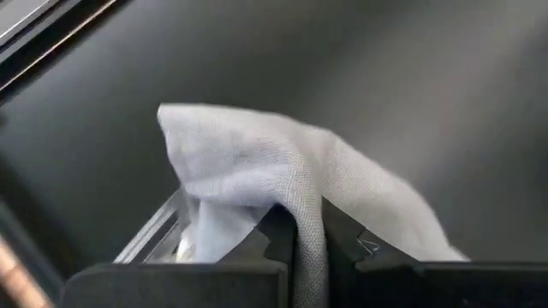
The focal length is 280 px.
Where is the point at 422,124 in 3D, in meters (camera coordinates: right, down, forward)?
(0.135, -0.030, 0.255)

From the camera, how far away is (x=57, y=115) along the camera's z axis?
0.257m

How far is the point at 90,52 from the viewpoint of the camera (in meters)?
0.263

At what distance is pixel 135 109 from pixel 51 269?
0.518 ft

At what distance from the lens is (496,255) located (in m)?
0.243

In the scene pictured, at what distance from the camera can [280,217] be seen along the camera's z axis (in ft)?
0.270

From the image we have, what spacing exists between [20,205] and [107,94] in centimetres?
12.7

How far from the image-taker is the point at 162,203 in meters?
0.247

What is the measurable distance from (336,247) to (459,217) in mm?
237

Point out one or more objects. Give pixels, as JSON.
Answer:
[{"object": "light grey towel", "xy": [282, 162]}]

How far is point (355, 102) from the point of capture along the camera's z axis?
0.257m

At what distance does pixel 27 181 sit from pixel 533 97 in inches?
18.67

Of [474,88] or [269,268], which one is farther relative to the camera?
[474,88]

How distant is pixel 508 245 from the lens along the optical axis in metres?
0.243

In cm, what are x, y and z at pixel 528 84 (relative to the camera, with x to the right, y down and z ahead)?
(23.7, -6.9, 25.8)

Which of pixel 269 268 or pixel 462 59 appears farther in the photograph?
pixel 462 59

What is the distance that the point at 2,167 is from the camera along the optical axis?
0.829ft
